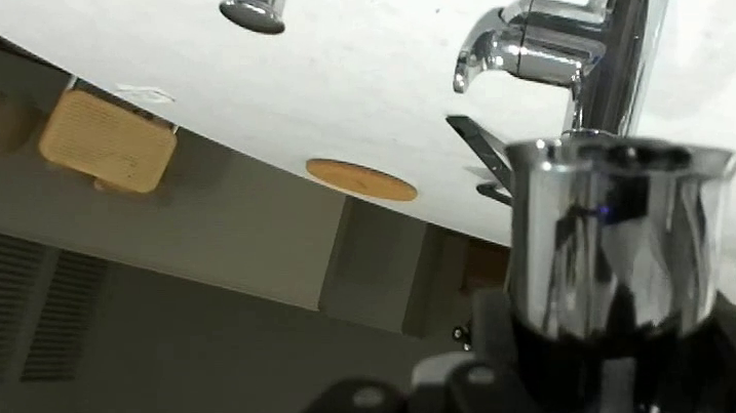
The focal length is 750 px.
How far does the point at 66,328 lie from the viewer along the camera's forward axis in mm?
7625

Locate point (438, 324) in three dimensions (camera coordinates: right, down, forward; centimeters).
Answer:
(74.5, 123.7, 778.8)

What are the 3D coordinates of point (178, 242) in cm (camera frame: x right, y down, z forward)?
(-146.3, 29.1, 610.6)

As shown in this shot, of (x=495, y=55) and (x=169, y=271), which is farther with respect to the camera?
(x=169, y=271)

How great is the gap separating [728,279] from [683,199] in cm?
133.1

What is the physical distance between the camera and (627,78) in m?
0.37

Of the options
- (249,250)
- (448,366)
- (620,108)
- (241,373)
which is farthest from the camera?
(241,373)

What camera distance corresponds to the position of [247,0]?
437 mm

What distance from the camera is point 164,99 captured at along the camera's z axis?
108.5 cm

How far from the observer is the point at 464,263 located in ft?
25.74

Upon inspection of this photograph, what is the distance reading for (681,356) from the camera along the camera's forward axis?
5.41 inches

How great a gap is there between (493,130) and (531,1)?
1.378 ft

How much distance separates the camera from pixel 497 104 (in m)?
0.72

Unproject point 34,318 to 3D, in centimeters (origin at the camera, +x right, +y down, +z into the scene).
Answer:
(-298.1, 102.7, 717.2)

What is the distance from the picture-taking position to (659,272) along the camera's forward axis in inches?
5.25

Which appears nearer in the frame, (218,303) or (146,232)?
(146,232)

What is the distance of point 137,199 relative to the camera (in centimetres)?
618.7

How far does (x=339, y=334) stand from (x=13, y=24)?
688.6 cm

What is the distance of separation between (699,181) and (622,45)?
10.48 inches

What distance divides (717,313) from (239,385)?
7877 millimetres

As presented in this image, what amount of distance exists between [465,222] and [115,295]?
708.1 centimetres

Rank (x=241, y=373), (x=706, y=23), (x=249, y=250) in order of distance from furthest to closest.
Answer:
(x=241, y=373) → (x=249, y=250) → (x=706, y=23)

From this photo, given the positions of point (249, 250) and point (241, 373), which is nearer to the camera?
point (249, 250)
